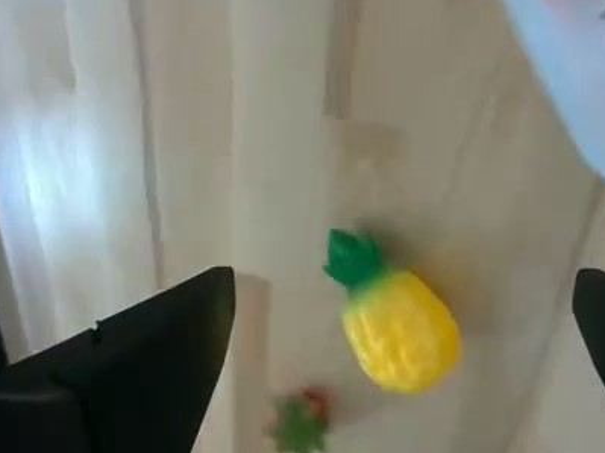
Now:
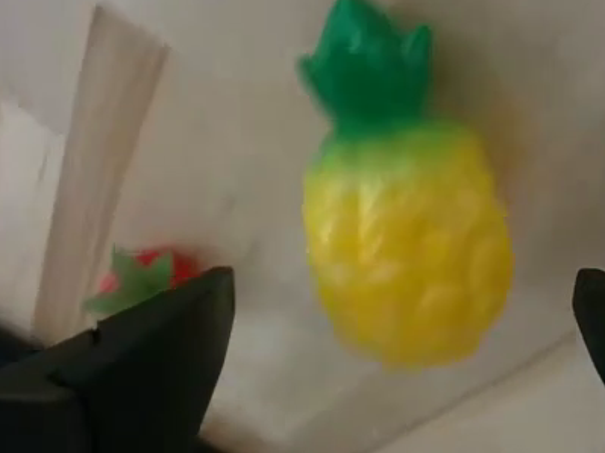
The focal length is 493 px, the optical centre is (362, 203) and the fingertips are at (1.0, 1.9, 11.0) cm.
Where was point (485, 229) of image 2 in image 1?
[418, 309]
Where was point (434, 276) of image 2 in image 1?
[402, 340]
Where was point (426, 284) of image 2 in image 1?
[399, 345]
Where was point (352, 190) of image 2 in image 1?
[357, 314]
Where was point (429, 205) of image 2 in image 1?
[388, 308]
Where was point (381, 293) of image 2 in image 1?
[384, 357]
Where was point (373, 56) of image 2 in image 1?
[349, 254]
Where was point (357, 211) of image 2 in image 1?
[361, 323]
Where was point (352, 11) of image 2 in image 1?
[335, 238]
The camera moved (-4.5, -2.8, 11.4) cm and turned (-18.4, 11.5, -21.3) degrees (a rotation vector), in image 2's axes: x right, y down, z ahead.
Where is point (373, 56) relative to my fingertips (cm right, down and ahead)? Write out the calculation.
In image 1: (349, 254)
Lens distortion: small
Corrected for the turn = (349, 254) rotated by (18.4, -11.5, 21.3) degrees = (260, 68)
Parallax in x = 260 - 373 = -113 px
Pixels from centre = 260 - 362 = -102 px
Depth = (focal length * move right - pixels from centre * move ahead) / parallax = (493 * (-4.5) - (-102) * 11.4) / (-113) = (-2218.5 - (-1162.8)) / (-113) = -1055.7 / (-113) = 9.3 cm
Right of the camera = (x - centre x) * depth / focal length = (373 - 362) * 9.3 / 493 = 0.2 cm
Down from the camera = (y - centre y) * depth / focal length = (56 - 203) * 9.3 / 493 = -2.8 cm
Offset = (right, down, depth) - fingertips = (0.2, -2.8, 9.3) - (1.0, 1.9, 11.0) = (-0.8, -4.7, -1.7) cm
Would closing now pinch that exact spot? no
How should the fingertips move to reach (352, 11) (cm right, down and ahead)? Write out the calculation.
In image 1: (335, 238)
Lens distortion: small
Corrected for the turn = (335, 238) rotated by (18.4, -11.5, 21.3) degrees = (251, 46)
Parallax in x = 251 - 352 = -101 px
Pixels from centre = 251 - 362 = -111 px
Depth = (focal length * move right - pixels from centre * move ahead) / parallax = (493 * (-4.5) - (-111) * 11.4) / (-101) = (-2218.5 - (-1265.4)) / (-101) = -953.1 / (-101) = 9.4 cm
Right of the camera = (x - centre x) * depth / focal length = (352 - 362) * 9.4 / 493 = -0.2 cm
Down from the camera = (y - centre y) * depth / focal length = (11 - 203) * 9.4 / 493 = -3.7 cm
Offset = (right, down, depth) - fingertips = (-0.2, -3.7, 9.4) - (1.0, 1.9, 11.0) = (-1.2, -5.6, -1.6) cm
Would closing now pinch that exact spot? no
